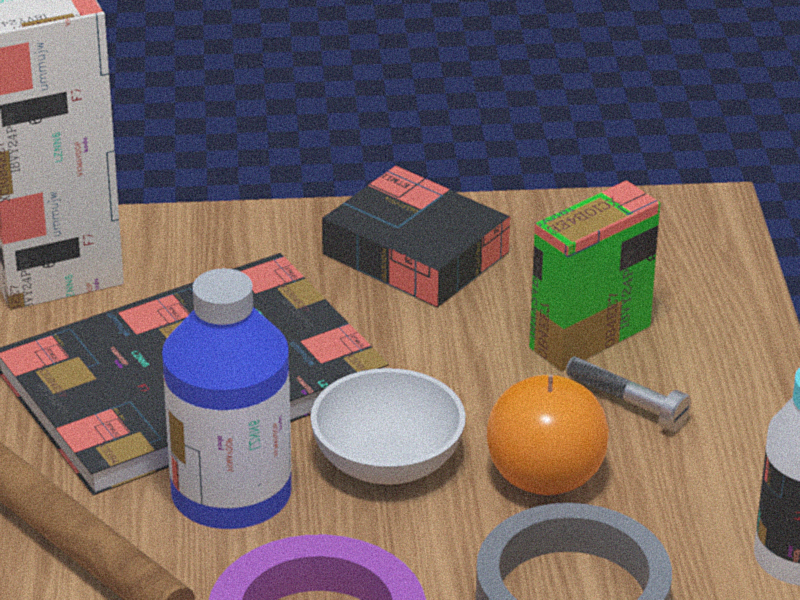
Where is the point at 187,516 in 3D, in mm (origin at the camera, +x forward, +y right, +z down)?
(1348, -112, 114)

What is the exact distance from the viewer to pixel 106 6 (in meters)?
3.458

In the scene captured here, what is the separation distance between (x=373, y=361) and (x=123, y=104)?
6.165 ft

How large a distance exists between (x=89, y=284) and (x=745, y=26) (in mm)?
2059

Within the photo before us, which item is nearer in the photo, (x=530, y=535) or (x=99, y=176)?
(x=530, y=535)

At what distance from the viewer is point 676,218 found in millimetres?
1575

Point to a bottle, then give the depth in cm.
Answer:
(227, 407), 129.3 cm

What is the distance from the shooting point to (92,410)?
1.395 metres

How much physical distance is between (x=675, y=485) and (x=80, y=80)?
39.9cm

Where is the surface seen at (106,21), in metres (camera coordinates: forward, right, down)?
(3.426, -0.394, -0.374)

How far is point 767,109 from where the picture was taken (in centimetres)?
325.9

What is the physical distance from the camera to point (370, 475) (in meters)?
1.346

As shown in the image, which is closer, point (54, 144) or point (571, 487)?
point (571, 487)

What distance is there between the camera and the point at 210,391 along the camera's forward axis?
128.7cm

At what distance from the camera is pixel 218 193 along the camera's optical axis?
3.097 meters

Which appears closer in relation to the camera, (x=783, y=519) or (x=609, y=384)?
(x=783, y=519)

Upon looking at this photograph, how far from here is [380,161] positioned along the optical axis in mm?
3156

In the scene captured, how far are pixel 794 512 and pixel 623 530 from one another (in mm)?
88
